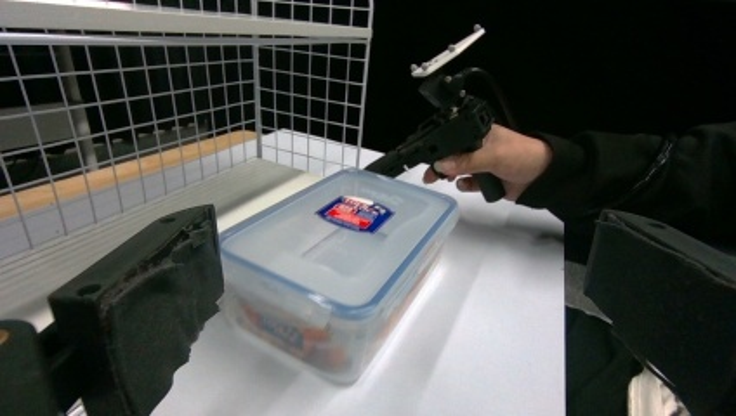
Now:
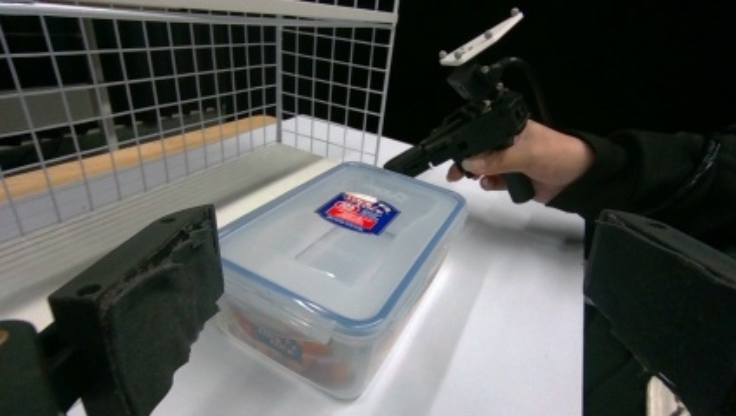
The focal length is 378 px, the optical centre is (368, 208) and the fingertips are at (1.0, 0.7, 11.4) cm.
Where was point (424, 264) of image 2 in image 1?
[415, 259]
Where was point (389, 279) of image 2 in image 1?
[382, 272]
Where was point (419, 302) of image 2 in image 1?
[413, 295]
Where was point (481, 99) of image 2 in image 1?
[449, 106]
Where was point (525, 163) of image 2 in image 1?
[491, 164]
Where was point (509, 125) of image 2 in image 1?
[474, 129]
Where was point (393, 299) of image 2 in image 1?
[385, 288]
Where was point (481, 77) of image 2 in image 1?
[446, 86]
